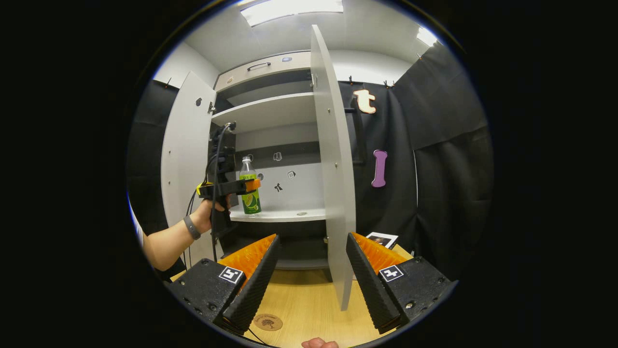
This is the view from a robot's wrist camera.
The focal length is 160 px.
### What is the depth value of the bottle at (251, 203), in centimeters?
54.0 centimeters

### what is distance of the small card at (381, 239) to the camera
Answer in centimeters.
60.7 centimeters

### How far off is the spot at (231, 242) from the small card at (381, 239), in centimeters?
76.9 centimeters

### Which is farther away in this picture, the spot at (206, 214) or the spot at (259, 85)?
the spot at (259, 85)

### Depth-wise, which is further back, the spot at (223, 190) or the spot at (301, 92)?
the spot at (301, 92)

